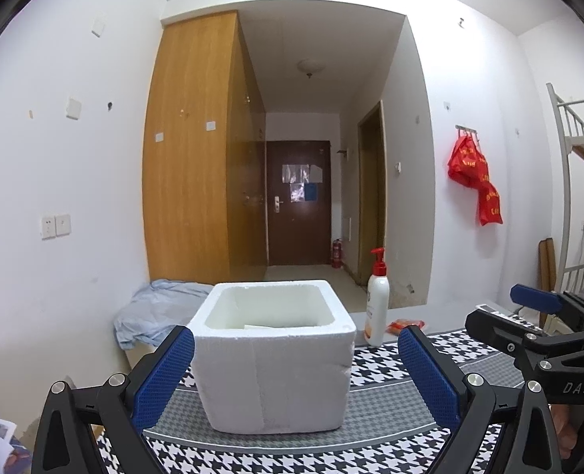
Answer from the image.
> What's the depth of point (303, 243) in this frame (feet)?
13 ft
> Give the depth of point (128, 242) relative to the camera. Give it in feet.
4 ft
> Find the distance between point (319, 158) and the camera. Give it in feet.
12 ft
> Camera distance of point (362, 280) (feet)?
9 ft
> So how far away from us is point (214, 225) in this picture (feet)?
5 ft
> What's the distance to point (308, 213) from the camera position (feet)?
12 ft
